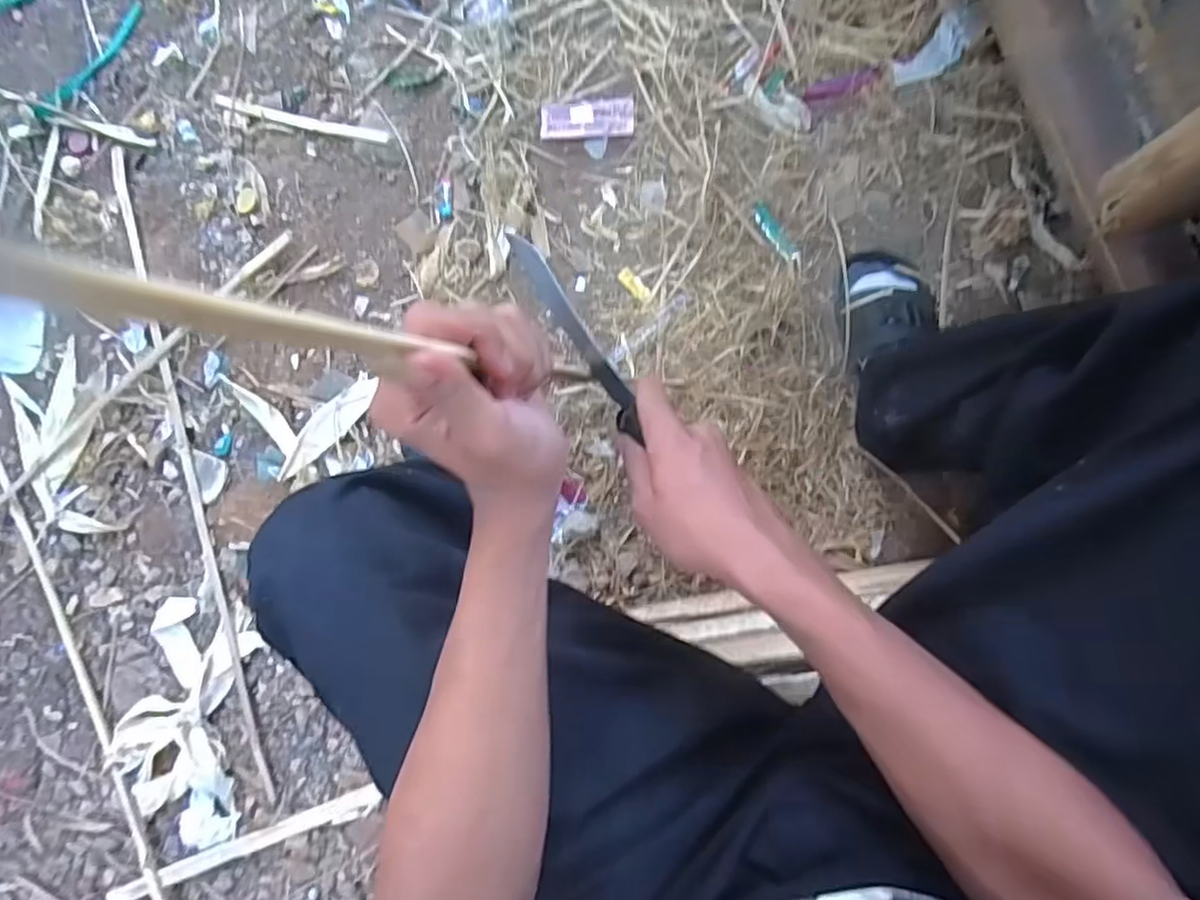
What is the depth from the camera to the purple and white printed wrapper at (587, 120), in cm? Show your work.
Opposite edges: (540, 122), (635, 116)
True size across the view ≈ 12.8 cm
Apparent size = sqrt((635 - 540)^2 + (122 - 116)^2) = 95 px
Focal length ≈ 630 px
Distance from the camera = focal length * true size / apparent size = 630 * 12.8 / 95 = 84.9 cm
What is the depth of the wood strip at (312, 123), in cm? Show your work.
Opposite edges: (213, 102), (390, 141)
True size across the view ≈ 26.7 cm
Apparent size = sqrt((390 - 213)^2 + (141 - 102)^2) = 181 px
Distance from the camera = focal length * true size / apparent size = 630 * 26.7 / 181 = 92.9 cm
